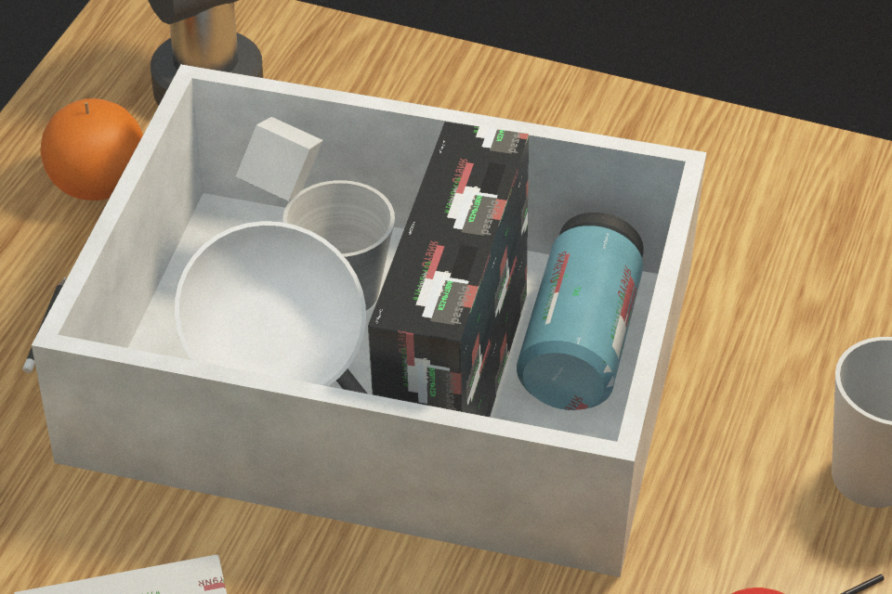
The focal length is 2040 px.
distance from camera to the box seen at (456, 276) (centimeters)? Round it. Use a full sentence. Answer: Along the camera's viewing axis, the box seen at (456, 276) is 132 cm out.
What is the depth value of the cube seen at (279, 158) (centimeters)? Round it. Use a full sentence. Answer: Looking through the camera, the cube seen at (279, 158) is about 147 cm away.
Tell me which of the surface at (413, 309) and the surface at (781, 70) sits nearer to the lens. Use a full sentence. Answer: Between the surface at (413, 309) and the surface at (781, 70), the one more in the foreground is the surface at (413, 309).
what is distance of the bowl seen at (271, 303) to the camera
Give it in centimeters. Round it. Use a full sentence. Answer: The distance from the camera to the bowl seen at (271, 303) is 144 cm.
